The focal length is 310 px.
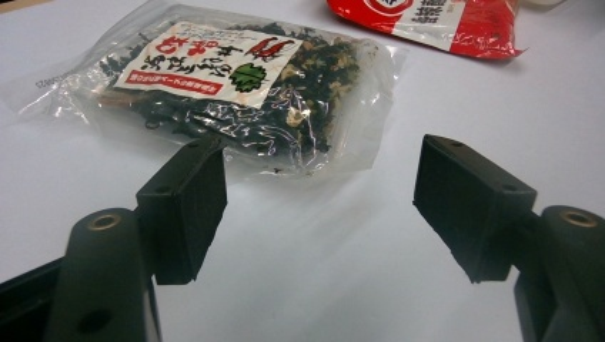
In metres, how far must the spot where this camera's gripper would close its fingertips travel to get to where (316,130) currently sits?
0.098

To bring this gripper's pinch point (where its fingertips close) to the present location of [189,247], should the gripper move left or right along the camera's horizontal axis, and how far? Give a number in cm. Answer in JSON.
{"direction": "left", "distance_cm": 3.4}

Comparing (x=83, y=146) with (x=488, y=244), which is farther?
(x=83, y=146)

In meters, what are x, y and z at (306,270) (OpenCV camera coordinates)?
(0.002, 0.053, 0.166)

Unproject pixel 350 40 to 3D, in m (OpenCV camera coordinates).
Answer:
(0.044, -0.120, 0.283)

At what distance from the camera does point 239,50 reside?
0.246 m

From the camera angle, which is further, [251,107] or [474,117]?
[474,117]

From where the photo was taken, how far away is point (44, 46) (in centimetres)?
28.3

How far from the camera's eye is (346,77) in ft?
0.806

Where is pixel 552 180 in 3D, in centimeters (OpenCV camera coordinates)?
(17.2, 0.6, 21.1)

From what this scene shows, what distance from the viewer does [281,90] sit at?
0.699 feet

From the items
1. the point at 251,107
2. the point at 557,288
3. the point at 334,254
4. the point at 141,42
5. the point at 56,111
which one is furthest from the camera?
the point at 141,42

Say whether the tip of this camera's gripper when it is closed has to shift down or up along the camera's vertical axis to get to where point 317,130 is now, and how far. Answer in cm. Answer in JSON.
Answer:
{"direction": "up", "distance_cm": 2.2}

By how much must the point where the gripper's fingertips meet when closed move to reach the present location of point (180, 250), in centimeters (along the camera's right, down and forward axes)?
(-3.5, 2.4, -3.0)

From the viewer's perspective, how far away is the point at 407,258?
173mm

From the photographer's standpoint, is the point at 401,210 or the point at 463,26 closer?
the point at 401,210

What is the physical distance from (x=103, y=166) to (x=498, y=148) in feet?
0.906

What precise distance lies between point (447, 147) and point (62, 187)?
0.713ft

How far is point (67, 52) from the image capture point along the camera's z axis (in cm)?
28.0

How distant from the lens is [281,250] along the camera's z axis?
0.567ft

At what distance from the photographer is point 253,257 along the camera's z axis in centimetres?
16.9

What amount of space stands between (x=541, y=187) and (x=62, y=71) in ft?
1.252

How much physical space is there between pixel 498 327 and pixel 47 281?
0.604 ft

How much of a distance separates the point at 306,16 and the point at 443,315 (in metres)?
0.307

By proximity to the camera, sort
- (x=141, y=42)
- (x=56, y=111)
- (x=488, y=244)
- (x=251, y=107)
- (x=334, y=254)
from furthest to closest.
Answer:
(x=141, y=42)
(x=56, y=111)
(x=251, y=107)
(x=334, y=254)
(x=488, y=244)

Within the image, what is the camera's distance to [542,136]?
23.6 cm
